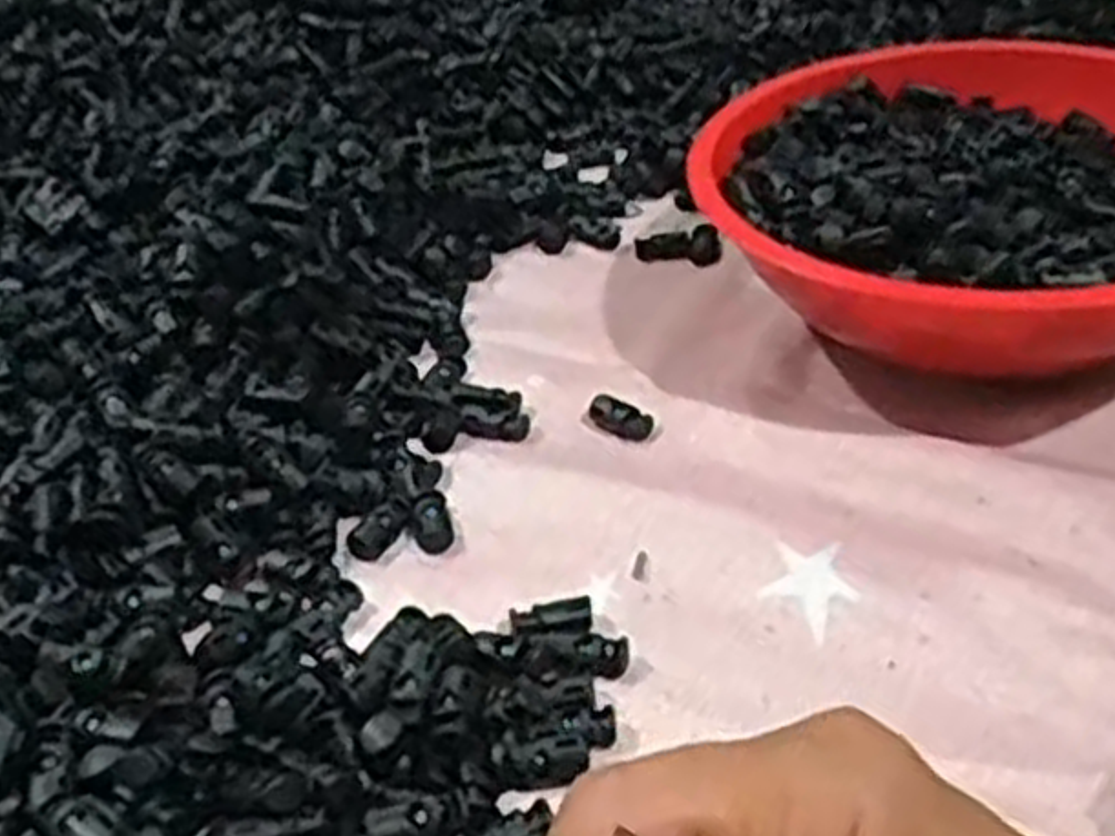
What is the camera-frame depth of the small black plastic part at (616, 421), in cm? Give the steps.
Edge pixels: (588, 406), (653, 433)
Actual span parallel to the image plane ≈ 2.9 cm
Apparent span = √((653 - 588)² + (433 - 406)²) = 70 px
Focal length ≈ 1330 px
Distance = focal length × actual span / apparent span = 1330 × 2.9 / 70 = 55.1 cm
